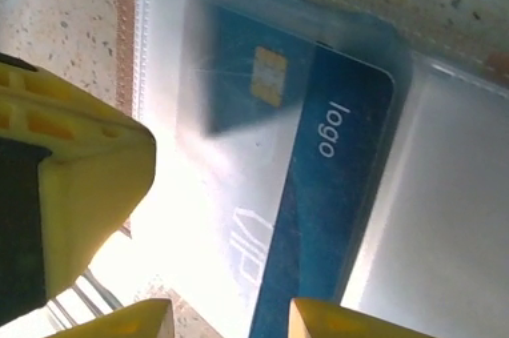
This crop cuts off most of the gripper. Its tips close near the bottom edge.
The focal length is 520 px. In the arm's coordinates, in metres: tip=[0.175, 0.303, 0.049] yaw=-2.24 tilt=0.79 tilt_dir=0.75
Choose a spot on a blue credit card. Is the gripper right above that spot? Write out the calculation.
Blue credit card: pixel (315, 167)
Where the gripper would land: (330, 255)
Gap right in the image ≈ -0.005 m
Gap up in the image ≈ 0.020 m
Image right, in the arm's axes = (cos(yaw), sin(yaw)) = (cos(-2.24), sin(-2.24)) = (-0.620, -0.784)
Image up, in the arm's axes = (-sin(yaw), cos(yaw)) = (0.784, -0.620)
Move = gap right · image right + gap up · image up = -0.005 · (-0.620, -0.784) + 0.020 · (0.784, -0.620) = (0.019, -0.008) m
Target = tip + move = (0.175, 0.303) + (0.019, -0.008) = (0.194, 0.295) m
Distance to move = √(0.019² + (-0.008)²) = 0.021 m
Lined up (within 0.02 m)? 0.021 ≥ 0.02, so no
